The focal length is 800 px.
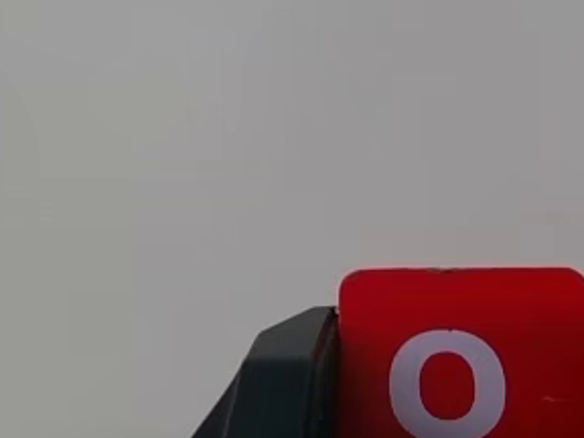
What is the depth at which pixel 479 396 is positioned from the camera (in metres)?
0.09

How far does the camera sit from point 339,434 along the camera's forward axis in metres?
0.09

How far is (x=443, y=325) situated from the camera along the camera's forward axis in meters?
0.09

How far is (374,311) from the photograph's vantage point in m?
0.09

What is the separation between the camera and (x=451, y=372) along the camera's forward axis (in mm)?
89

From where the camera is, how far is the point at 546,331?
0.09m

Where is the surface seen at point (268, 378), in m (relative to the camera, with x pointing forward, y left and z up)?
(0.074, 0.002, -0.015)

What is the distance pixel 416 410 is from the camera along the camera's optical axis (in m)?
0.09

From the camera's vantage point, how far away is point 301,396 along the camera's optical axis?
0.07 meters

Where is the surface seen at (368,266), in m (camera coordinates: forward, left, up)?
(0.119, -0.011, -0.007)

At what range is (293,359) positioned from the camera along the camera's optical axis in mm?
77
